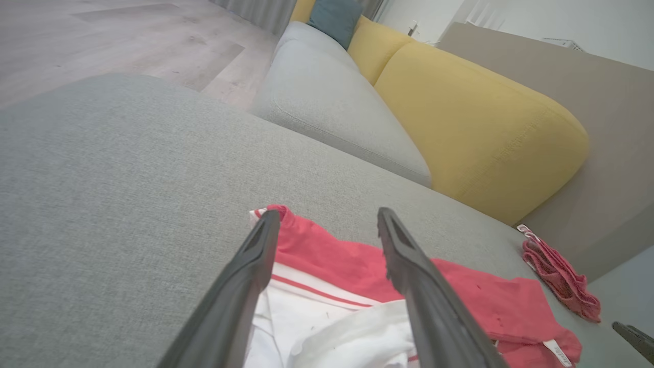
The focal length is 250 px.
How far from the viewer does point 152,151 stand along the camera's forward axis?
0.252 m

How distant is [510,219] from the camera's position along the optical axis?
0.808 m

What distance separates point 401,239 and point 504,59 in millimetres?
1464

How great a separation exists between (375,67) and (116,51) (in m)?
1.413

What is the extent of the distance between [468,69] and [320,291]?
1.041 metres

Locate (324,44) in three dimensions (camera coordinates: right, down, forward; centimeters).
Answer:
(-1.9, -105.2, 172.8)

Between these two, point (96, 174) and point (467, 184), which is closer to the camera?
point (96, 174)

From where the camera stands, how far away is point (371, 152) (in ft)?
2.234

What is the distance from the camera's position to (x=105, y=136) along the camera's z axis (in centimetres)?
24.1

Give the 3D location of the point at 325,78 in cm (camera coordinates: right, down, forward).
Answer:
(-0.4, -41.9, 89.6)

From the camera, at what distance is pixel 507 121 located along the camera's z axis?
67.0 cm

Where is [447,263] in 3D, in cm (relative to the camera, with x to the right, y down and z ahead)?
(15.3, 8.7, 31.5)

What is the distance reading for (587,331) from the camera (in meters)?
0.409

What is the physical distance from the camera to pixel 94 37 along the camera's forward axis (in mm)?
1090

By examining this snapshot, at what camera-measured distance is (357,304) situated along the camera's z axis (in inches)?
8.49

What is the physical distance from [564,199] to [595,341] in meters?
0.496

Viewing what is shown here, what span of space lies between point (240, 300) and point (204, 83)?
146.4 centimetres

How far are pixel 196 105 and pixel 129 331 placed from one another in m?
0.318

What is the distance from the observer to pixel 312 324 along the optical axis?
0.183 metres

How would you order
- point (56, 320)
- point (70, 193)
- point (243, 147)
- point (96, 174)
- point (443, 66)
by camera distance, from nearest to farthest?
point (56, 320) → point (70, 193) → point (96, 174) → point (243, 147) → point (443, 66)

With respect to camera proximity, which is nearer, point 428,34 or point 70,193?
point 70,193

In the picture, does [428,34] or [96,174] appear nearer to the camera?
[96,174]

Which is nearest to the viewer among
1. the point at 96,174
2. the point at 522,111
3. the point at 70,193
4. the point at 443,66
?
the point at 70,193
